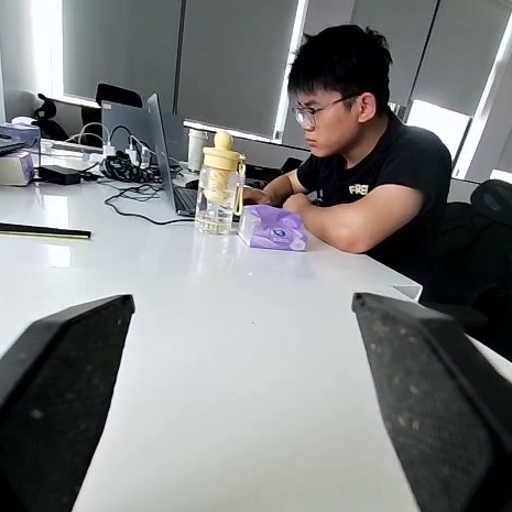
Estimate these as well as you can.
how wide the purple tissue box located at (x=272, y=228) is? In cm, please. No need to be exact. 8 centimeters or so.
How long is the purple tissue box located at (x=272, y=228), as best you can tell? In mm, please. It's 127 millimeters long.
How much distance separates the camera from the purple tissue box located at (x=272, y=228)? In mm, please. Maybe 638 millimeters.
